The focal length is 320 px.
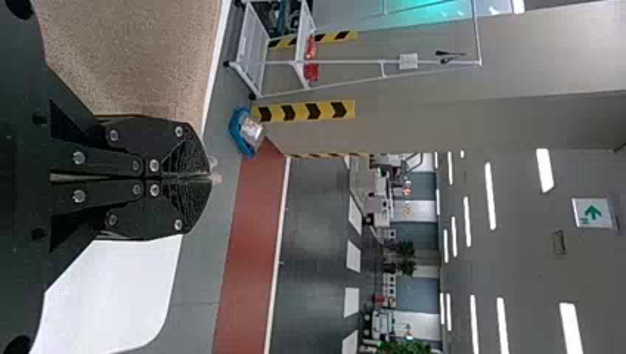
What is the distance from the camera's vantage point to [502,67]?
201.9 centimetres

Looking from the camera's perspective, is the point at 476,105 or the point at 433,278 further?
the point at 433,278

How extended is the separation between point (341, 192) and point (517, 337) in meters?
3.422

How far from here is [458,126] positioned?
2.299 meters

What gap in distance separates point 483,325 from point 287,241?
545.6cm

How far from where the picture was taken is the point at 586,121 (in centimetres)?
210.2

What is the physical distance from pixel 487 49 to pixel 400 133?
79.0cm

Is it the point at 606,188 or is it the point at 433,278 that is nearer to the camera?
the point at 606,188

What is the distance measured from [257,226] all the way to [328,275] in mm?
2635

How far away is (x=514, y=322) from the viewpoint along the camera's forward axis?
4.645 meters

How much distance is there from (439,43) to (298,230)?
2309 mm

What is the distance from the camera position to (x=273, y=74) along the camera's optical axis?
2459mm

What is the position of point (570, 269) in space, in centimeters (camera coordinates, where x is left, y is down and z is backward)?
(-245.1, 90.9, -307.8)

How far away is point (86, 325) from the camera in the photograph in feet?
1.116

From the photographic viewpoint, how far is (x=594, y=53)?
1.897 meters

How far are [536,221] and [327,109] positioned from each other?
3.244m

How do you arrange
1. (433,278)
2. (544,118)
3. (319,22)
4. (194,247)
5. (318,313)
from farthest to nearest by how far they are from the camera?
(433,278), (318,313), (319,22), (544,118), (194,247)

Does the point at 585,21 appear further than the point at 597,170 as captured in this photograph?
No

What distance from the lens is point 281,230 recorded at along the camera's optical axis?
10.029 feet

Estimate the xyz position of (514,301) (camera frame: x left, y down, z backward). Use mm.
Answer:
(-2879, 1848, -4649)

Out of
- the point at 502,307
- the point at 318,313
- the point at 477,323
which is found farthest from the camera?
the point at 477,323

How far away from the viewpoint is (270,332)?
9.245ft

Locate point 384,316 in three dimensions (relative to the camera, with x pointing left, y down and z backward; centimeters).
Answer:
(-177.6, 375.3, -849.9)
